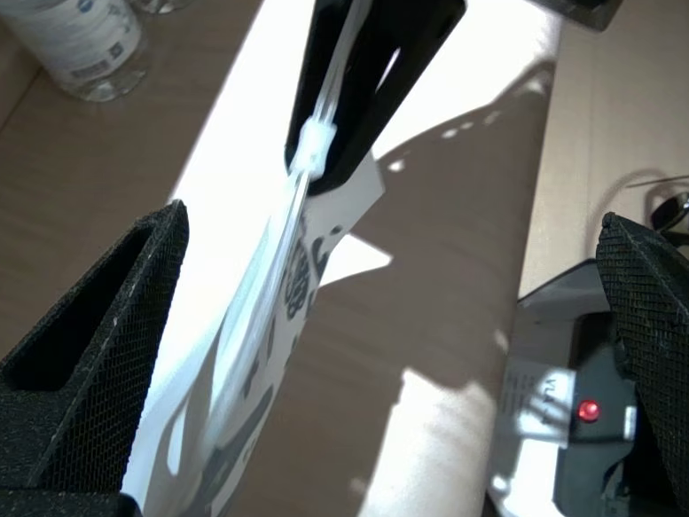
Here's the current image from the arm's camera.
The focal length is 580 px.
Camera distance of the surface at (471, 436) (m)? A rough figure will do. 0.28 m.
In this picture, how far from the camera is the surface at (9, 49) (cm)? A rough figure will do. Estimated at 39 cm.
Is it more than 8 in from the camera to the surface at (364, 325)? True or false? True.
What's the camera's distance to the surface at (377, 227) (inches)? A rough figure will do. Somewhere near 13 in.
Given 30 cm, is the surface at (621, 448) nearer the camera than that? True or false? False.
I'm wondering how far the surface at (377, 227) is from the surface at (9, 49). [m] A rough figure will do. Estimated: 0.29 m.
